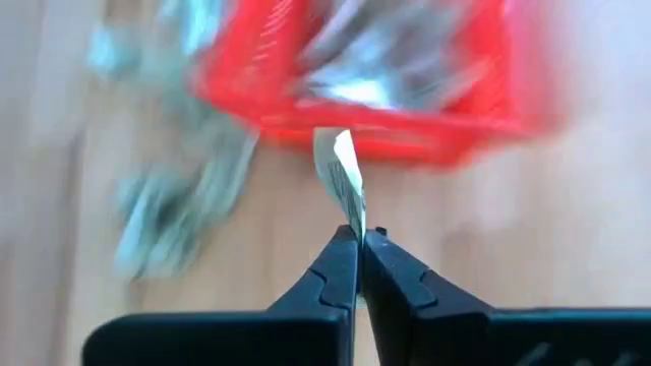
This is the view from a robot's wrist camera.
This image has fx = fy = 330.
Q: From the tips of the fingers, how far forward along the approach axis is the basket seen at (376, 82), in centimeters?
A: Roughly 10.5 cm.
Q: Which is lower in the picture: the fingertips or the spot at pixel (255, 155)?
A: The fingertips.
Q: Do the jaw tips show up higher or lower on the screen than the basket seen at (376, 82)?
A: Lower.
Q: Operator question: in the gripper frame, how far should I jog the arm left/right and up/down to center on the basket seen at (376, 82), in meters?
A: Right 0.017 m / up 0.043 m.
